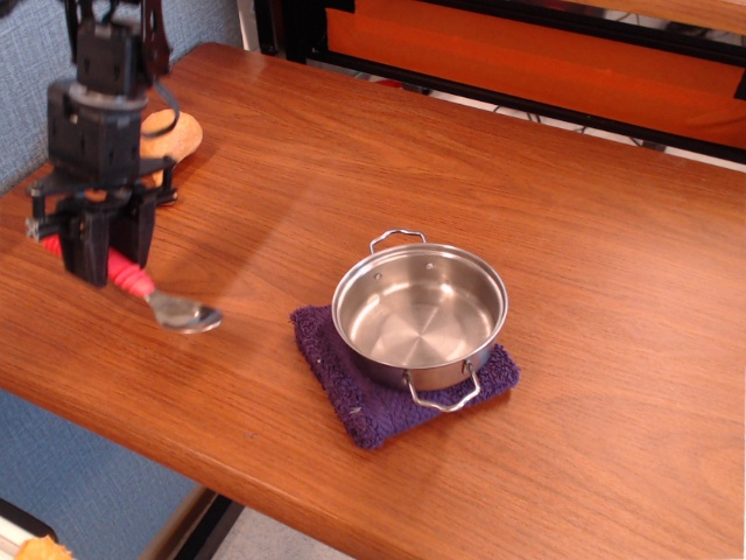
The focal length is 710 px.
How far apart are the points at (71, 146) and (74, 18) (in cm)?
6.8
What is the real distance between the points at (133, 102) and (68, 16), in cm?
5.1
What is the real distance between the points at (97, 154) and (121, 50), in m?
0.06
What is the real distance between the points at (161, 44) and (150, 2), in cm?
3.0
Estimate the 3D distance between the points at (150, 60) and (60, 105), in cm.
6.0
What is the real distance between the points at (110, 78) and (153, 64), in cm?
2.4
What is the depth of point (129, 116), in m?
0.39
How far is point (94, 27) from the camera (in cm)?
36.6
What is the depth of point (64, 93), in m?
0.39
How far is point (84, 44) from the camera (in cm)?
36.6
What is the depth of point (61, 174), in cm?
38.9
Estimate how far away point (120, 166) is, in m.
0.40
